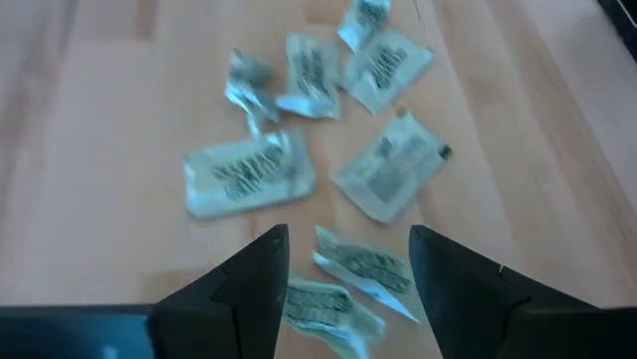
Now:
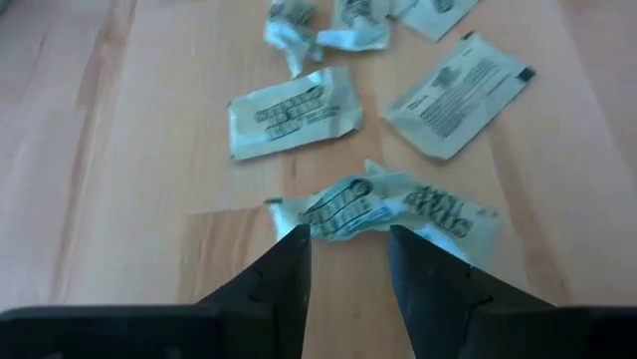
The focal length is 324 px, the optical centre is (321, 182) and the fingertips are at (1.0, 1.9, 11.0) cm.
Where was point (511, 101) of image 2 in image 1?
[435, 174]
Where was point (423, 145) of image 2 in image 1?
[369, 209]
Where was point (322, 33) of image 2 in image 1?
[280, 97]
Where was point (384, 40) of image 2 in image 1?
[336, 110]
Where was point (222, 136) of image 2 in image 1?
[179, 191]
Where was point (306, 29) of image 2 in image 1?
[263, 91]
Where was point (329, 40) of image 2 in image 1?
[287, 105]
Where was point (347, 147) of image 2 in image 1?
[303, 207]
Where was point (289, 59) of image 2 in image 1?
[249, 119]
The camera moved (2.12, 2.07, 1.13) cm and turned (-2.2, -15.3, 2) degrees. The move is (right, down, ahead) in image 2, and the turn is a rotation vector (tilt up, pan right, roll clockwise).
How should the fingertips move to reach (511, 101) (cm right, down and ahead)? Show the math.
Same point in image 1: (435, 174)
Lens distortion: small
Without the rotation = (435, 174) rotated by (2.2, 15.3, -2) degrees = (545, 153)
Shift in y = 153 - 101 = 52 px
Pixels from centre = 153 - 182 = -29 px
Depth = (focal length * move down - pixels from centre * move ahead) / shift = (324 * 2.07 - (-29) * 1.13) / 52 = (670.68 - (-32.77)) / 52 = 703.45 / 52 = 13.5 cm
Right of the camera = (x - centre x) * depth / focal length = (511 - 321) * 13.5 / 324 = 7.9 cm
Down from the camera = (y - centre y) * depth / focal length = (101 - 182) * 13.5 / 324 = -3.4 cm
From the fingertips = (right, down, depth) - fingertips = (7.9, -3.4, 13.5) - (1.0, 1.9, 11.0) = (6.9, -5.3, 2.5) cm
Is that point where the fingertips would close? no
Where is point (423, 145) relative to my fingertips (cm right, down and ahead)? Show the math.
Same point in image 1: (369, 209)
Lens distortion: small
Without the rotation = (369, 209) rotated by (2.2, 15.3, -2) degrees = (464, 195)
Shift in y = 195 - 145 = 50 px
Pixels from centre = 195 - 182 = 13 px
Depth = (focal length * move down - pixels from centre * move ahead) / shift = (324 * 2.07 - 13 * 1.13) / 50 = (670.68 - 14.69) / 50 = 655.99 / 50 = 13.1 cm
Right of the camera = (x - centre x) * depth / focal length = (423 - 321) * 13.1 / 324 = 4.1 cm
Down from the camera = (y - centre y) * depth / focal length = (145 - 182) * 13.1 / 324 = -1.5 cm
From the fingertips = (right, down, depth) - fingertips = (4.1, -1.5, 13.1) - (1.0, 1.9, 11.0) = (3.1, -3.4, 2.1) cm
Is that point where the fingertips would close? no
